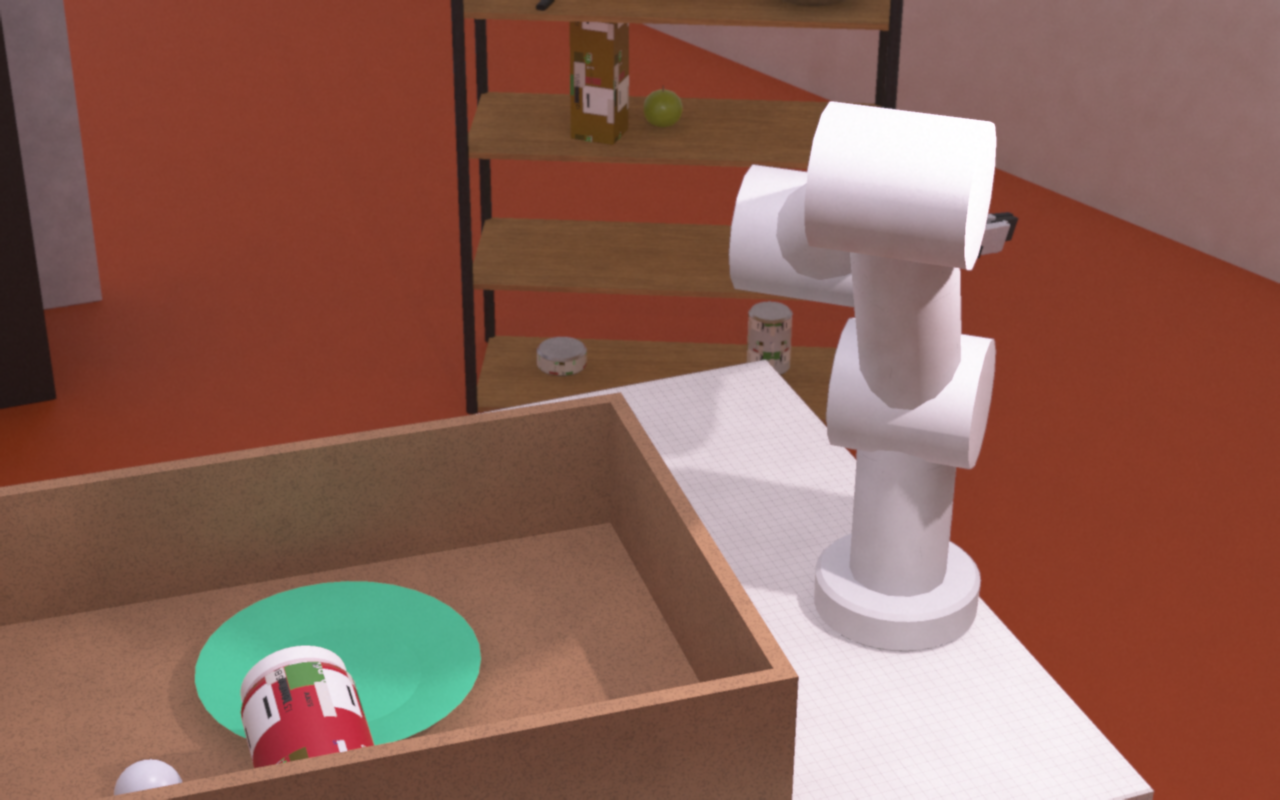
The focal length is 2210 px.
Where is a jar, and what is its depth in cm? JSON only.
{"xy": [301, 707], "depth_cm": 148.5}
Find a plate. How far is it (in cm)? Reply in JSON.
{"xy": [375, 642], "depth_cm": 169.8}
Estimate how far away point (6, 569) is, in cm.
169.7
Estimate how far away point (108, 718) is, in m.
1.62
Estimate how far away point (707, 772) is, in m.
1.50
